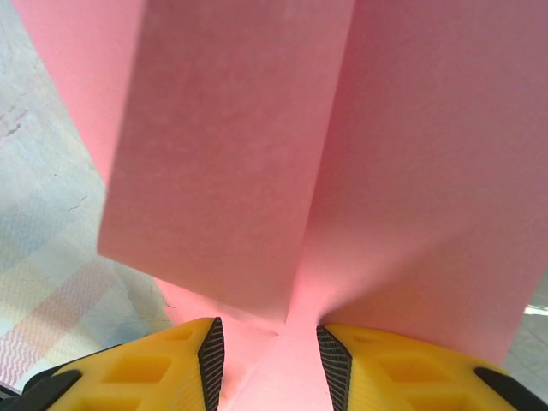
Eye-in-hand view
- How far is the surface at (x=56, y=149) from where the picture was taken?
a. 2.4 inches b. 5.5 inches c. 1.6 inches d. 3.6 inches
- d
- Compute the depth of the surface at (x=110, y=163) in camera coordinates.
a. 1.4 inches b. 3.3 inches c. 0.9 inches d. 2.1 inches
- b
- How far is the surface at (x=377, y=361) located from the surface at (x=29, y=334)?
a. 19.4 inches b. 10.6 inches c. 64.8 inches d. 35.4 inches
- b
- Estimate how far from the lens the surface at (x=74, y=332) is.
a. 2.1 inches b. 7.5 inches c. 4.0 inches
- b
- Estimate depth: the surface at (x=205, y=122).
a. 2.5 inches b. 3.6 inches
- a
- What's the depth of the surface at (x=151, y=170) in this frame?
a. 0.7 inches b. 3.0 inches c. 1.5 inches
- b
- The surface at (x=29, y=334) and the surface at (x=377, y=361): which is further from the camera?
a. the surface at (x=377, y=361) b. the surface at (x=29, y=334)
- b
